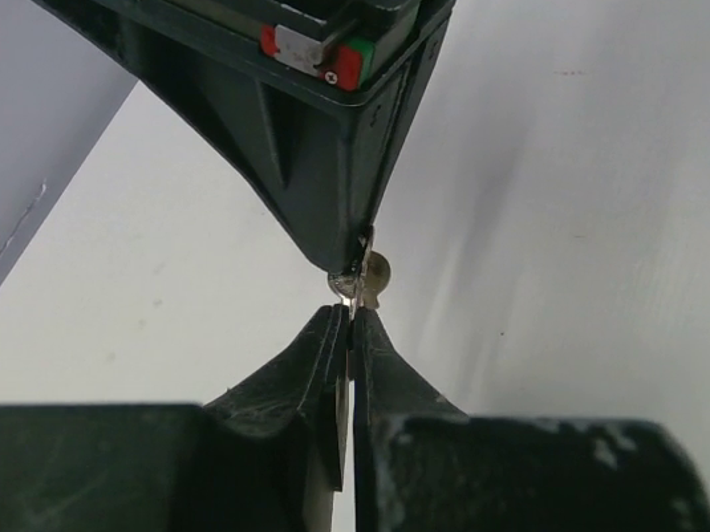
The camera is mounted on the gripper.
Q1. How do point column 321, row 316 and point column 15, row 108 compare, which is closer to the camera?
A1. point column 321, row 316

Q2. How far does point column 207, row 293 lie from the point of view of this shot? I need it in cm.
A2. around 32.5 centimetres

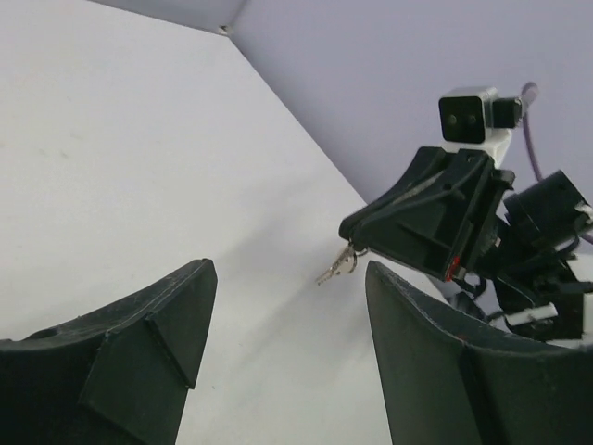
Q3. How do point column 217, row 223 and point column 198, row 410 compare, which is closer to the camera?
A3. point column 198, row 410

Q4. How far does point column 522, row 258 lie from the point of view of this shot? I need it in cm.
A4. around 31.7 centimetres

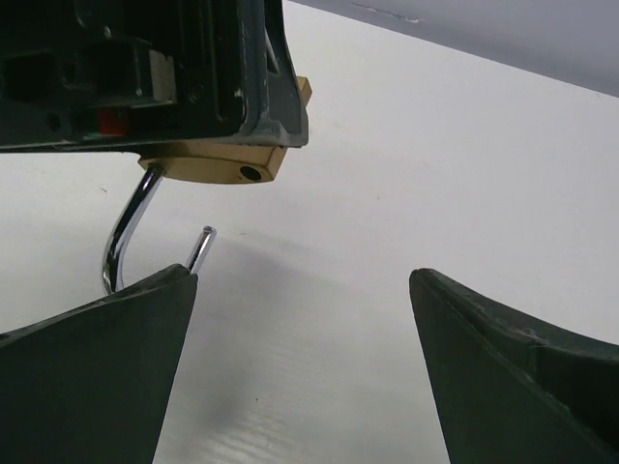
Q5. How do point column 143, row 97 and point column 311, row 27 compare, which is closer to the camera?
A5. point column 143, row 97

Q6. How far does point column 460, row 172 lie from the point of view of this shot? I need it in cm.
A6. around 35.2 centimetres

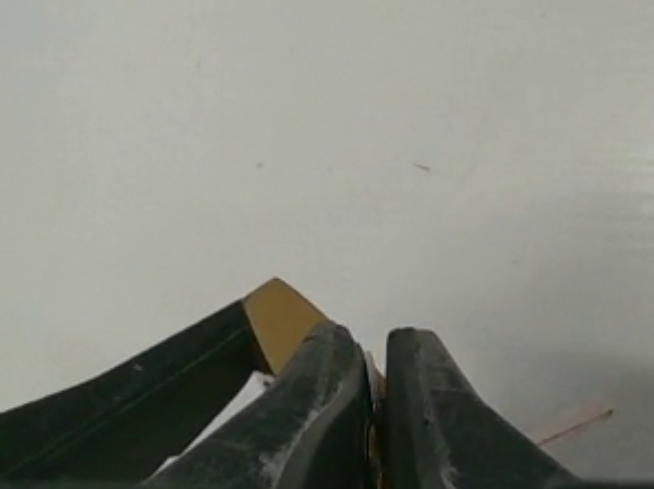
Q7. How do point column 556, row 154 and point column 176, row 31 compare, which is closer to the camera?
A7. point column 556, row 154

Q8. How far does point column 516, row 169 lie from the point of view of this shot? I need it in cm.
A8. around 26.4 centimetres

